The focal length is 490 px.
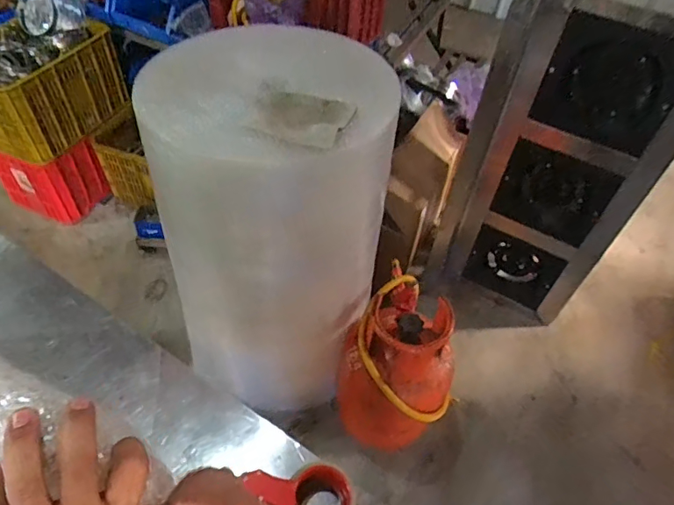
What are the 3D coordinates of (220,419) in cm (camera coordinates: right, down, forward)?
(-18.5, 26.6, 77.9)

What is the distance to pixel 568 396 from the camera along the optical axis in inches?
64.43

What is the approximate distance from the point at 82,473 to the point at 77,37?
204.4 centimetres

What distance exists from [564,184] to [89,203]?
6.039ft

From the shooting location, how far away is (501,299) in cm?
189.1

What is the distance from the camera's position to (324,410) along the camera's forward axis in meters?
1.482

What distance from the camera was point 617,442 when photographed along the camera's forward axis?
154.8 centimetres

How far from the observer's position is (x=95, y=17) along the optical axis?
1911 millimetres

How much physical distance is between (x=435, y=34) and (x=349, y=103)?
1.870 m

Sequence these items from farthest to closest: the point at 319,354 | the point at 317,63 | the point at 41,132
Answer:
the point at 41,132 > the point at 319,354 > the point at 317,63

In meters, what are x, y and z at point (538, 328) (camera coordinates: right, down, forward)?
(0.772, 0.291, 1.872)

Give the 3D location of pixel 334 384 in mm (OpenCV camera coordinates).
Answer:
(-6, 385, 1424)

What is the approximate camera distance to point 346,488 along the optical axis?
0.690 meters

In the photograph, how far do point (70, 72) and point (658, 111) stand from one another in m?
1.879

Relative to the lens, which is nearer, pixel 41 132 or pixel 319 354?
pixel 319 354

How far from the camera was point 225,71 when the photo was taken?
3.248ft

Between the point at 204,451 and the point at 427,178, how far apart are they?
1.365m

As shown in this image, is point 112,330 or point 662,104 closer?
point 112,330

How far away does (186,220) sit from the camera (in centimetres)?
102.9

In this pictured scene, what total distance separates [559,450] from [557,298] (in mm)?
540

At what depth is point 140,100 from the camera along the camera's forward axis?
3.007ft

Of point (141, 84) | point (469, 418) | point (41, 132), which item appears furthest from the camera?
point (41, 132)

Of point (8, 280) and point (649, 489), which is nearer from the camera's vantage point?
point (8, 280)
